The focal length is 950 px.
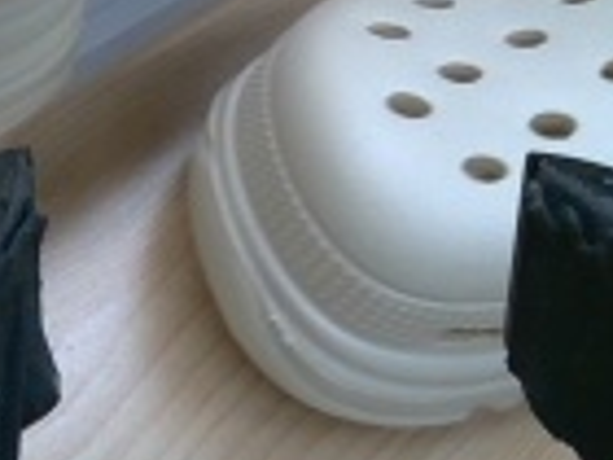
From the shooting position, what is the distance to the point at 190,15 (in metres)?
0.275

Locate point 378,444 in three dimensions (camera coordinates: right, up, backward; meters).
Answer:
(0.016, -0.051, -0.231)

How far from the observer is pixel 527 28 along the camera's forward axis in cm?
21.8

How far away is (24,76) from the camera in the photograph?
194 millimetres

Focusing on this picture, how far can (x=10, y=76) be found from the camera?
0.626 feet

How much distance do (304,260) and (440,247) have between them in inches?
1.07

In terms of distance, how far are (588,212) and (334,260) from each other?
9.7 centimetres

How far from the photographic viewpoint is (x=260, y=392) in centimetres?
22.6

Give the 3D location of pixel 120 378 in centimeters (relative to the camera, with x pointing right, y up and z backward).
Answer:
(-4.3, -3.4, -21.5)

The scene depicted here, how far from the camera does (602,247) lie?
9.0 centimetres

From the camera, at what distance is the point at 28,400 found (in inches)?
3.74

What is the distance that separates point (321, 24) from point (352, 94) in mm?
21

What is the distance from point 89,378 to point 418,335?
0.074 metres

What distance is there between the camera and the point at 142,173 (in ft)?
0.802

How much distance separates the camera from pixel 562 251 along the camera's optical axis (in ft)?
0.313

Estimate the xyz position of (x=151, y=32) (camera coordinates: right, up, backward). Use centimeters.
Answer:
(-4.4, 5.6, -26.4)

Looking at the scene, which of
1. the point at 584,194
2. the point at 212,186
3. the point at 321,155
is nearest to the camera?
the point at 584,194

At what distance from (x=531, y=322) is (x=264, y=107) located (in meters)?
0.109

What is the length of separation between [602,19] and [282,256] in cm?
9.0

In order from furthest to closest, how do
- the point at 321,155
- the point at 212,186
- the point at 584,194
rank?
the point at 212,186 → the point at 321,155 → the point at 584,194

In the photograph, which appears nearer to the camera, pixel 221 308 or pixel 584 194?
pixel 584 194

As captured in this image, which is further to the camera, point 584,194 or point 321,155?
point 321,155

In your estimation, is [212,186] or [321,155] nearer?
[321,155]
